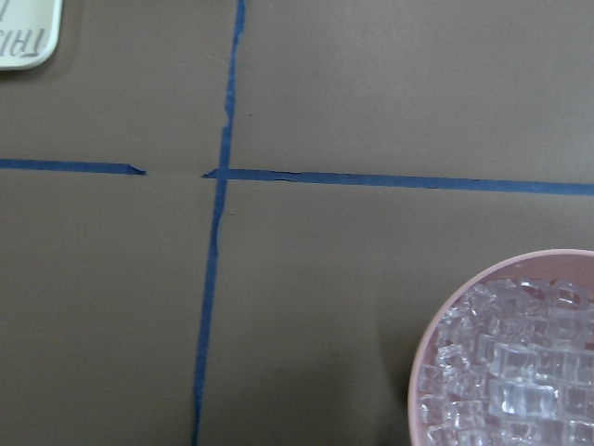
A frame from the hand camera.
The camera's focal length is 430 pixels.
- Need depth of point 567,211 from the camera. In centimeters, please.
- Measured from the camera, point 567,211 is 37.1 cm away.
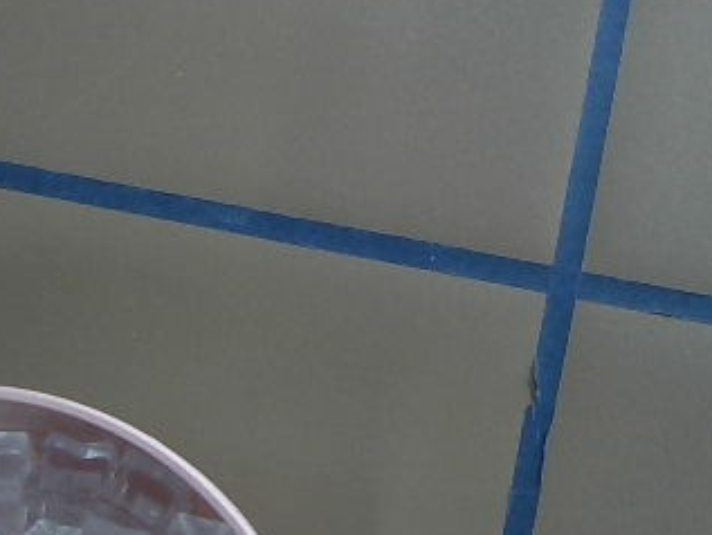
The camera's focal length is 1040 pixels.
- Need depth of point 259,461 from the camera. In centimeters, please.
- Measured from the camera, point 259,461 is 37.2 cm away.
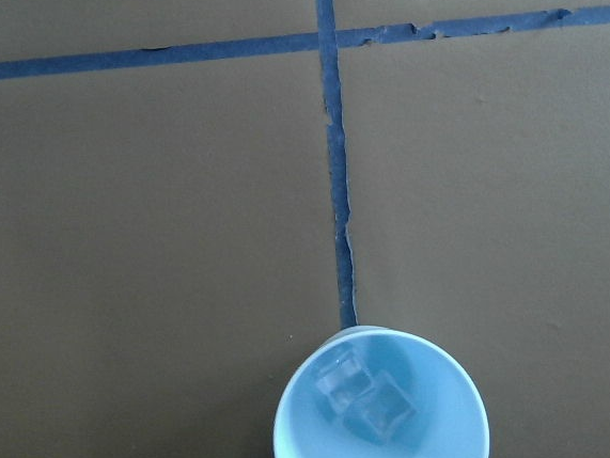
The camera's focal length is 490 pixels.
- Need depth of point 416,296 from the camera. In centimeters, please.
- Measured from the camera, point 416,296 is 26.0 cm away.
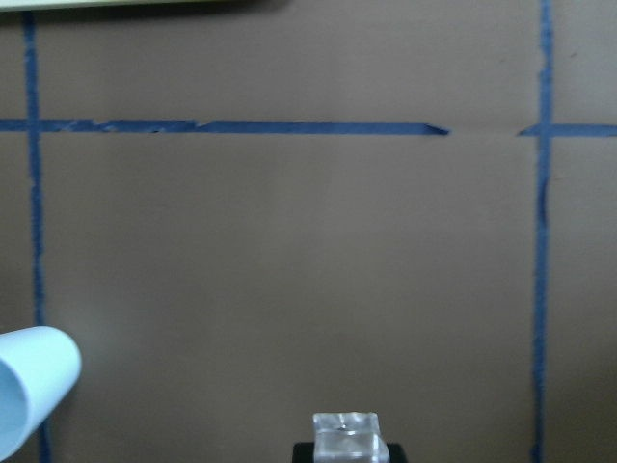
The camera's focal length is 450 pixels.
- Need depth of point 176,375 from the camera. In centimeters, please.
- Measured from the camera, point 176,375 is 35.6 cm away.
